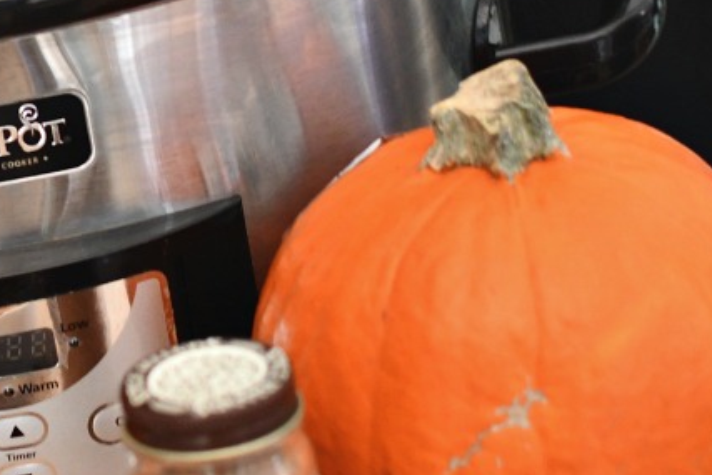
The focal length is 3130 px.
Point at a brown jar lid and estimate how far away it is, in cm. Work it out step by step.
Position in the image: (209, 395)
Edge pixels: (122, 407), (294, 384)
Apparent span = sqrt((294 - 122)**2 + (407 - 384)**2) = 174 px
True span ~ 4.6 cm
Distance = focal length * true span / apparent span = 3130 * 4.6 / 174 = 82.7 cm
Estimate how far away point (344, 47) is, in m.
0.97
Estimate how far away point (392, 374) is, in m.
0.89
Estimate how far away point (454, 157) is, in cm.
89.7
